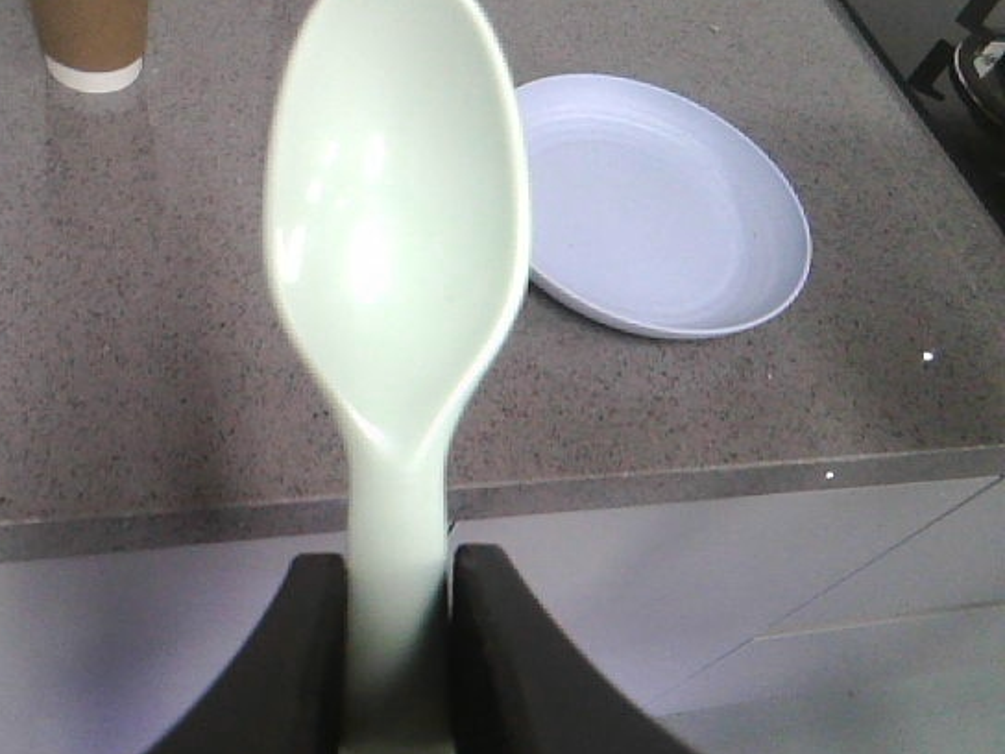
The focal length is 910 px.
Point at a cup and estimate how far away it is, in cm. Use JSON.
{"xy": [91, 19], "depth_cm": 52.6}
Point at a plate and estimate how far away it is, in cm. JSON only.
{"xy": [669, 228], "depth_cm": 59.8}
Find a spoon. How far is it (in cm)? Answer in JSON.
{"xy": [396, 163], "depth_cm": 13.7}
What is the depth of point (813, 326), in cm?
58.1
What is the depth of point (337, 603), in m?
0.102
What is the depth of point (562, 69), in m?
0.688
